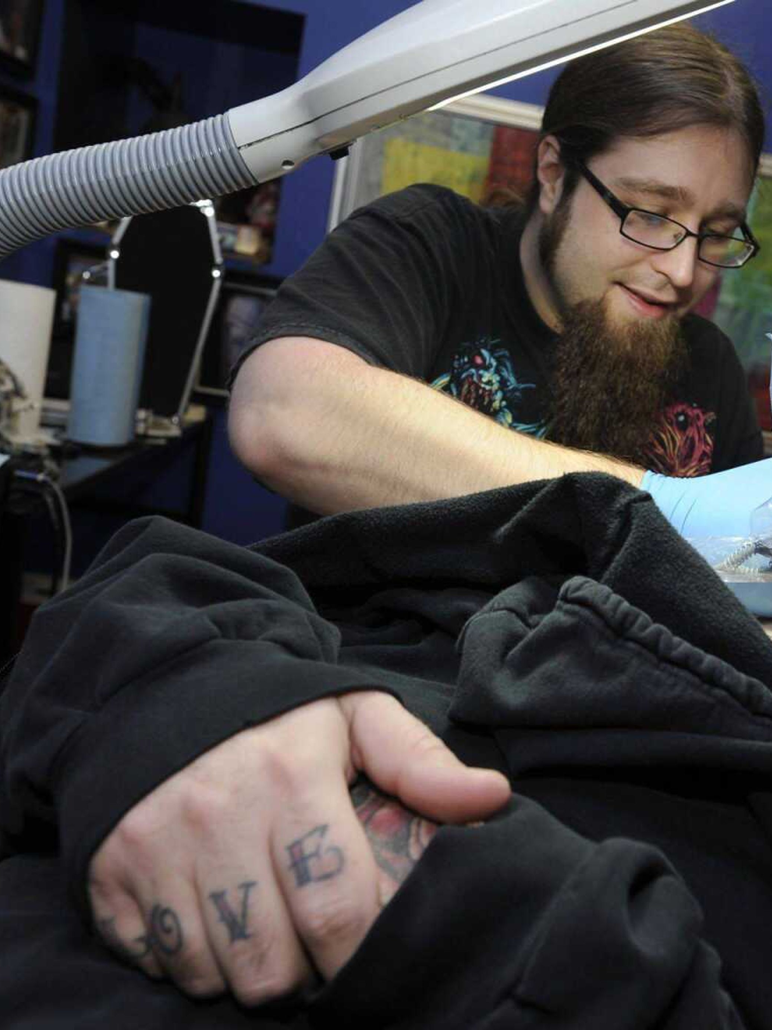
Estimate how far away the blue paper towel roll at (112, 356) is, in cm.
239.1
